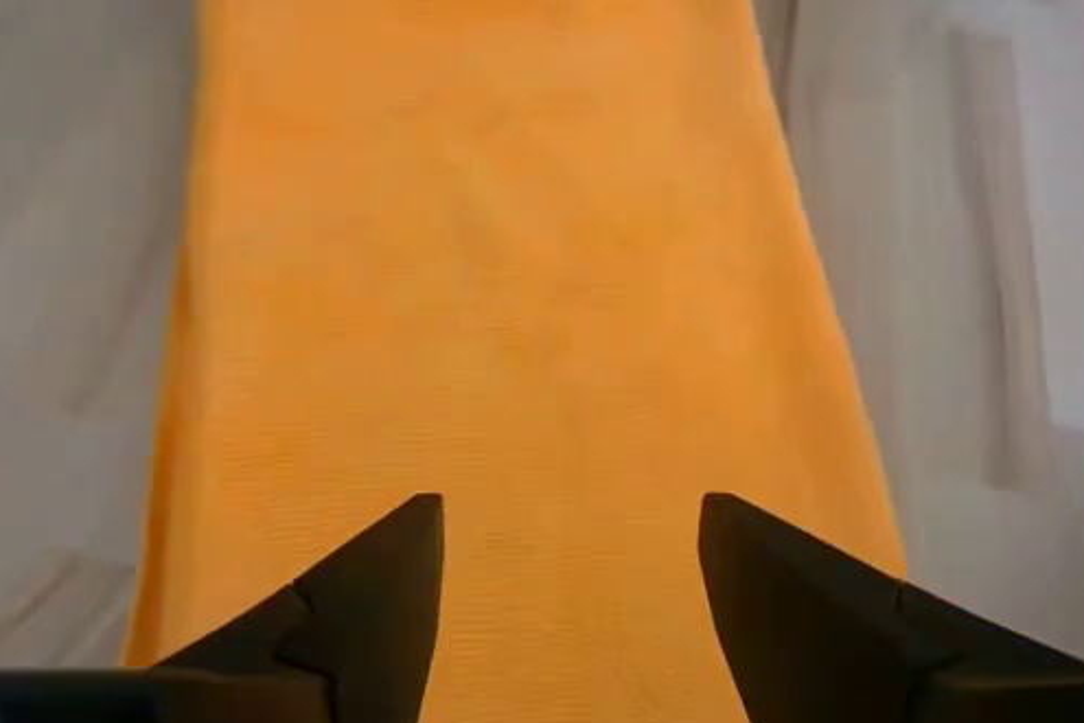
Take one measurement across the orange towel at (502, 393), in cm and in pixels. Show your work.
Physical size ≈ 20.1 cm
Edges: (165, 393), (857, 393)
Apparent size = 857 − 165 = 692 px
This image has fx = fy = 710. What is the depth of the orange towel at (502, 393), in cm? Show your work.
Depth = focal length × physical size / apparent size = 710 × 20.1 / 692 = 20.6 cm
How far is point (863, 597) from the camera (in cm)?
7.1
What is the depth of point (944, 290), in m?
0.24
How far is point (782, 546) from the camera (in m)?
0.09
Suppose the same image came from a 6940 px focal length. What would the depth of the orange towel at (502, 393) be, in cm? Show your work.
Depth = focal length × physical size / apparent size = 6940 × 20.1 / 692 = 201.6 cm
